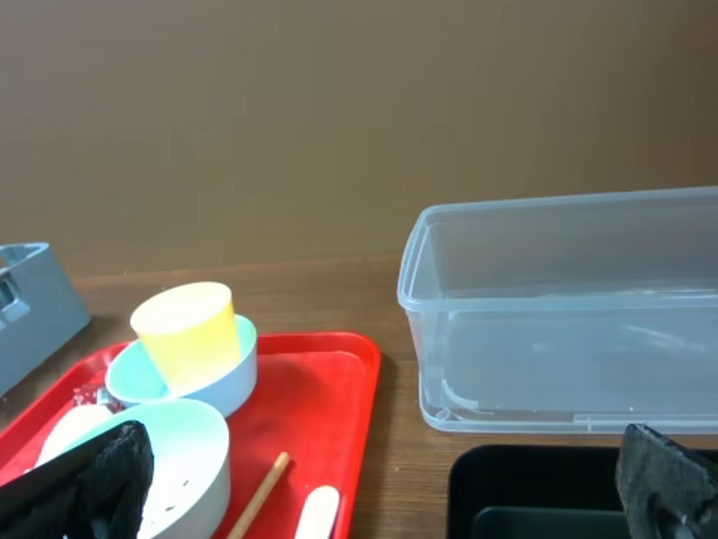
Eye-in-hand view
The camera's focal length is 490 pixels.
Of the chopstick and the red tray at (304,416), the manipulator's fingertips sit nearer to the chopstick.
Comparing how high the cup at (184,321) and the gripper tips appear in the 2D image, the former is higher.
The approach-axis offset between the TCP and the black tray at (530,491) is 12.4 cm.
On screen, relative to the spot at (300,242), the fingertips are lower.
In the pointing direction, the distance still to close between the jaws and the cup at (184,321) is 23.2 cm.
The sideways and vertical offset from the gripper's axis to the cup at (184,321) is 14.7 cm left and 11.1 cm down.
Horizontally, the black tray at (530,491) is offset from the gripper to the right.
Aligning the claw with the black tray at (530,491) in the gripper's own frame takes 8.1 cm right and 15.6 cm down.
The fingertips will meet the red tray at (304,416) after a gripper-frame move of 6.3 cm left, 18.8 cm down and 22.0 cm forward.
